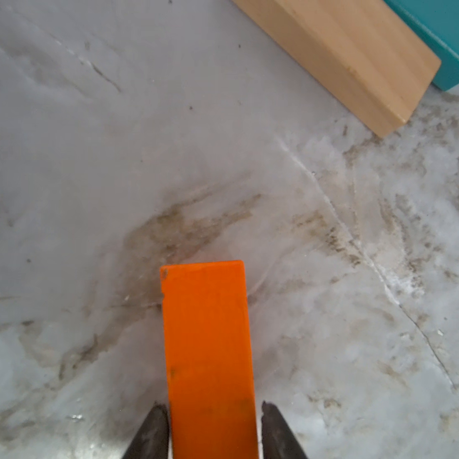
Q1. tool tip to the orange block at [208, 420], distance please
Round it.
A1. 1 cm

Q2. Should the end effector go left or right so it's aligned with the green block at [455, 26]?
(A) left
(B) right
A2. B

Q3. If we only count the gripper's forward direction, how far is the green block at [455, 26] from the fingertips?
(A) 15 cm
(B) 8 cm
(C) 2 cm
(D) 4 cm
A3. B

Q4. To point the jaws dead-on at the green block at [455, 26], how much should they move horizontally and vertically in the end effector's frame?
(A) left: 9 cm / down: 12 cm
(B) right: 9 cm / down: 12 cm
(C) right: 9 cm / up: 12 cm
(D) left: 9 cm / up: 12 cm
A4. C

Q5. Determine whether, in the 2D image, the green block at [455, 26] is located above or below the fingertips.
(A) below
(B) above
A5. B

